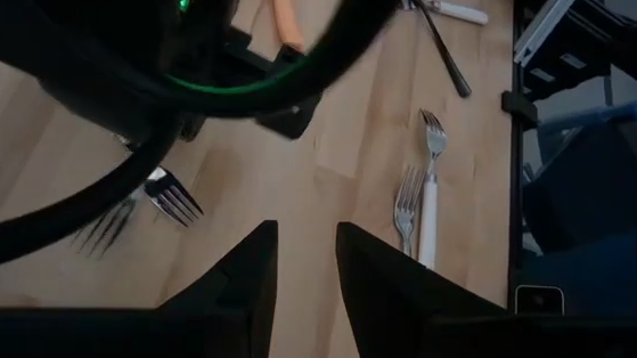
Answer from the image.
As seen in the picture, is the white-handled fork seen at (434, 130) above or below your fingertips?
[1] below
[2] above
[2]
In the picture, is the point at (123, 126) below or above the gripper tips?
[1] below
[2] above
[2]
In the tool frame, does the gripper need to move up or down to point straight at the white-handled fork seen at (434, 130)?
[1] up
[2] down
[2]
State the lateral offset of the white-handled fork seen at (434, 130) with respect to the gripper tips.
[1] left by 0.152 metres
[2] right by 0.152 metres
[2]
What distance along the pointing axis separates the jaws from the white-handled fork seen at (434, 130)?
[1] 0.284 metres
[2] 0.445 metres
[1]
